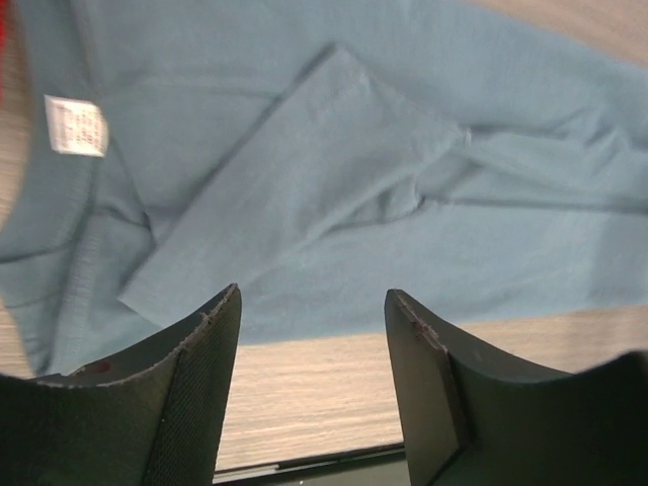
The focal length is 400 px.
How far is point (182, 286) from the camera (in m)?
0.244
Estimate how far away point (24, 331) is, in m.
0.216
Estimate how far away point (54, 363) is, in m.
0.224
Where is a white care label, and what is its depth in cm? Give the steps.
Position in the image: (75, 125)
Endpoints: (73, 154), (78, 100)
Apparent size = sqrt((78 - 73)**2 + (154 - 100)**2) = 54 px
Actual size ~ 2.7 cm
Depth = focal length * actual size / apparent size = 400 * 2.7 / 54 = 20.0 cm
